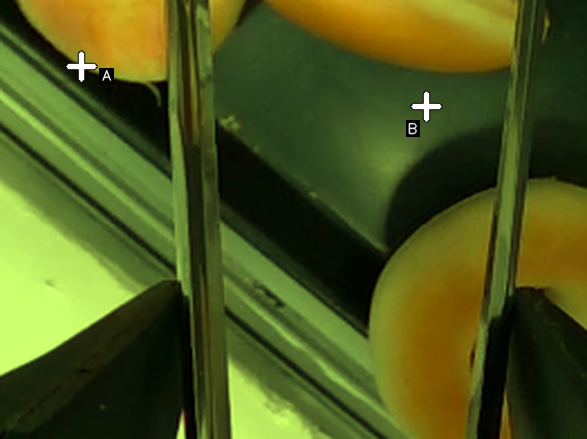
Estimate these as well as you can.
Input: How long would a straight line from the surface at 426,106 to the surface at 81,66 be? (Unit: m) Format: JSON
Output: {"result_m": 0.106}
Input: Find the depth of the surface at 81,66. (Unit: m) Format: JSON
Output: {"result_m": 0.269}
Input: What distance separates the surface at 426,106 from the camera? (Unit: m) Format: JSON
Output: {"result_m": 0.276}
